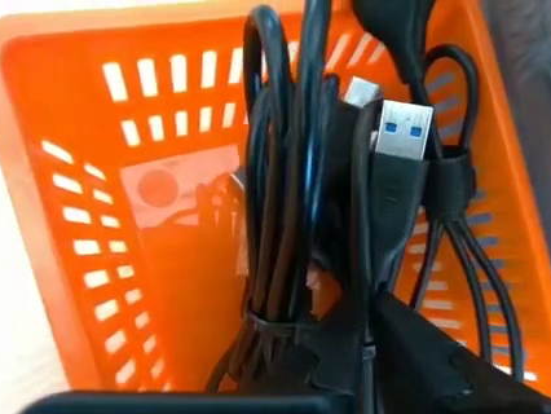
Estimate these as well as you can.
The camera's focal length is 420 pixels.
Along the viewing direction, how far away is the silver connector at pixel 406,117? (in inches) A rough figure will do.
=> 4 in
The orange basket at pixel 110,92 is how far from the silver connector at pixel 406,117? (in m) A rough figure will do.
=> 0.07 m
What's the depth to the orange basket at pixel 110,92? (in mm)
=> 99 mm
